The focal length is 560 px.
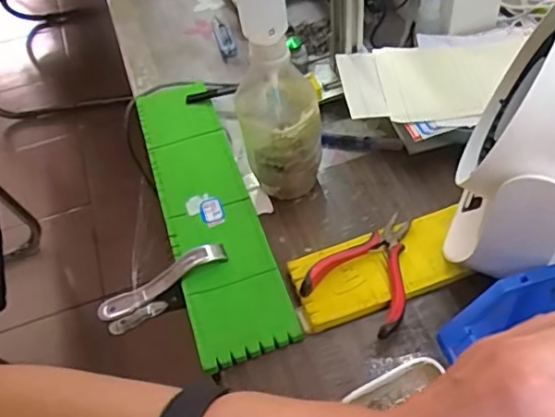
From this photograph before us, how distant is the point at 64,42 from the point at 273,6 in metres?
2.542

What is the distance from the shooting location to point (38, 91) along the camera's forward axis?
2.390 metres

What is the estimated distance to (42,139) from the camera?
2002mm

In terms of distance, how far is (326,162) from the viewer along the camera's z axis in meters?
0.581

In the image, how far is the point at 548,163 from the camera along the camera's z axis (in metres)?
0.329

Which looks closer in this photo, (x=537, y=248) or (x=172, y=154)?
(x=537, y=248)

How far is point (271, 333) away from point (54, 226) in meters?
1.385

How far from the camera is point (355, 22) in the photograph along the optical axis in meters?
0.556

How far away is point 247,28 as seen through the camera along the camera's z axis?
1.387 feet

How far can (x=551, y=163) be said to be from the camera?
0.328m

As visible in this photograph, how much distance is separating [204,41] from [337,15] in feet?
0.843

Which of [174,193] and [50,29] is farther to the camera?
[50,29]

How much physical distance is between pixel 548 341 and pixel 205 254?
0.318 m

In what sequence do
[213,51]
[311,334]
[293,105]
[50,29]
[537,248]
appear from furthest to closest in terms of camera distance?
[50,29] > [213,51] > [293,105] > [311,334] > [537,248]

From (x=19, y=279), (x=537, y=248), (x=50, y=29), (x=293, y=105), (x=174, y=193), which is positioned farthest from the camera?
(x=50, y=29)

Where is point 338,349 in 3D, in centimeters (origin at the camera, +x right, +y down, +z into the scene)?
(4.8, 11.1, 43.9)

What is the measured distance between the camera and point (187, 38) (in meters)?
0.776

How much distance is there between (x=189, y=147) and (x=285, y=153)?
0.498 feet

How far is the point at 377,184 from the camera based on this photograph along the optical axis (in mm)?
553

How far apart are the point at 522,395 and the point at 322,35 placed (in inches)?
22.61

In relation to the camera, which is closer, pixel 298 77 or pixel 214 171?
pixel 298 77

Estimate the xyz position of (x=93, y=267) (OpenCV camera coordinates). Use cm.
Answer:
(-54.2, 17.5, 169.2)

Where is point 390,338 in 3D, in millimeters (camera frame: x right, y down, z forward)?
(90, 104, 439)
